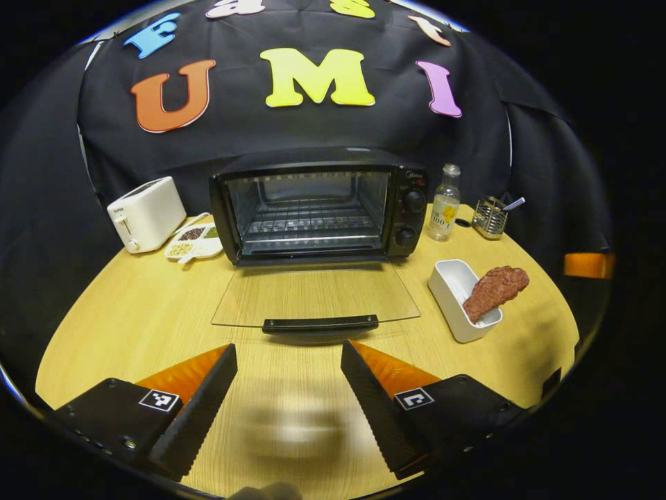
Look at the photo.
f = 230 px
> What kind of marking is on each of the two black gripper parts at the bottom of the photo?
Each has a square black-and-white marker, like a simple barcode.
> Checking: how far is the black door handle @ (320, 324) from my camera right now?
about 238mm
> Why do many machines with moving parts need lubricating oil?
Oil reduces friction and wear between the moving parts.
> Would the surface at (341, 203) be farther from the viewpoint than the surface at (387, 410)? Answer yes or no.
yes
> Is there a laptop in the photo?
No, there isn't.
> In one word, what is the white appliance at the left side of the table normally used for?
Toasting
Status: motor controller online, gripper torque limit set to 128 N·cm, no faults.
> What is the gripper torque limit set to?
The gripper torque limit is set to 128 N·cm.
